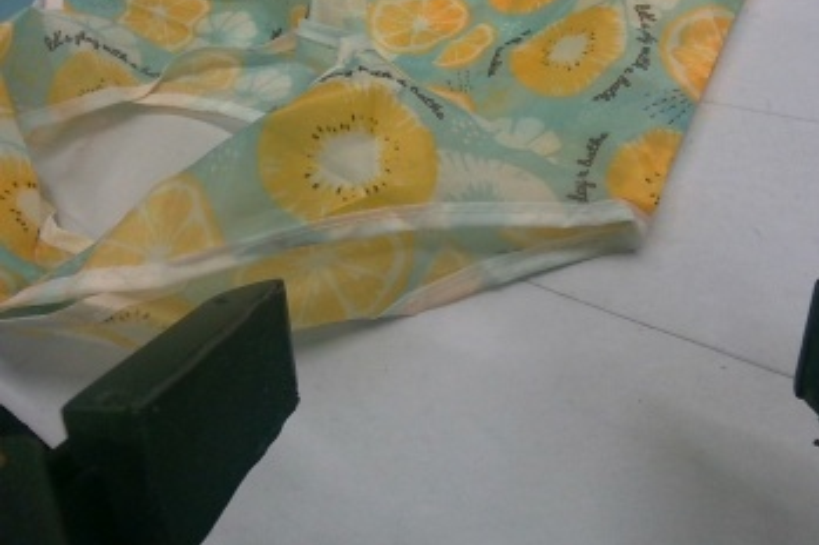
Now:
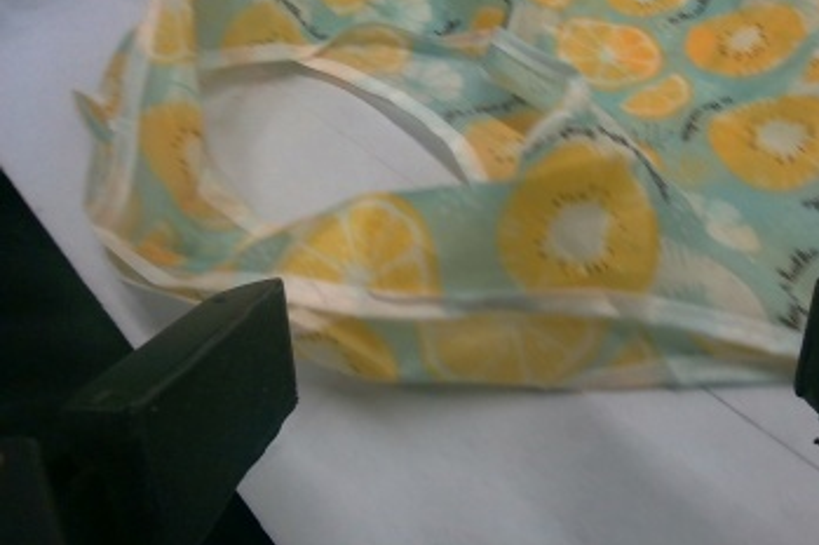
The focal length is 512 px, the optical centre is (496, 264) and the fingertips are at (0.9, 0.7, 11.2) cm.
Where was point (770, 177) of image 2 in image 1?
[564, 84]
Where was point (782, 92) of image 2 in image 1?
[569, 11]
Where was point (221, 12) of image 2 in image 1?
[41, 71]
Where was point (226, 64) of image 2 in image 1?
[59, 119]
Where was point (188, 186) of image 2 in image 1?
[28, 234]
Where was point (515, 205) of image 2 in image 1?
[270, 144]
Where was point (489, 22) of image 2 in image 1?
[297, 18]
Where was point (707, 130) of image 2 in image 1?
[508, 61]
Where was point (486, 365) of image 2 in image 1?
[305, 308]
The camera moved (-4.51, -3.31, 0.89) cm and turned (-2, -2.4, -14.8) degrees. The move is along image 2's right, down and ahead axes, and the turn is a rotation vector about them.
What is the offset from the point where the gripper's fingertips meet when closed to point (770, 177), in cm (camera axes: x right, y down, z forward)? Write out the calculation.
Match in image 1: (564, 84)
Lens distortion: small
With the camera's turn undone = (564, 84) rotated by (2, 2.4, 14.8) degrees = (634, 89)
Shift in x = 634 - 770 = -136 px
Pixels from centre = 634 - 496 = 138 px
Depth = (focal length * move right - pixels from centre * move ahead) / shift = (512 * (-4.51) - 138 * 0.89) / (-136) = (-2309.12 - 122.82) / (-136) = -2431.94 / (-136) = 17.9 cm
Right of the camera = (x - centre x) * depth / focal length = (770 - 496) * 17.9 / 512 = 9.6 cm
Down from the camera = (y - centre y) * depth / focal length = (177 - 264) * 17.9 / 512 = -3.0 cm
From the fingertips = (right, down, depth) - fingertips = (9.6, -3.0, 17.9) - (0.9, 0.7, 11.2) = (8.7, -3.7, 6.7) cm
Would the fingertips close on that exact spot? no
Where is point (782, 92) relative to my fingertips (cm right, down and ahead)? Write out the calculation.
Match in image 1: (569, 11)
Lens distortion: small
With the camera's turn undone = (569, 11) rotated by (2, 2.4, 14.8) degrees = (659, 17)
Shift in x = 659 - 782 = -123 px
Pixels from centre = 659 - 496 = 163 px
Depth = (focal length * move right - pixels from centre * move ahead) / shift = (512 * (-4.51) - 163 * 0.89) / (-123) = (-2309.12 - 145.07) / (-123) = -2454.19 / (-123) = 20.0 cm
Right of the camera ~ 11.3 cm
Down from the camera ~ -6.8 cm
From the fingertips = (right, down, depth) - fingertips = (11.3, -6.8, 20.0) - (0.9, 0.7, 11.2) = (10.4, -7.5, 8.8) cm
Would the fingertips close on that exact spot? no
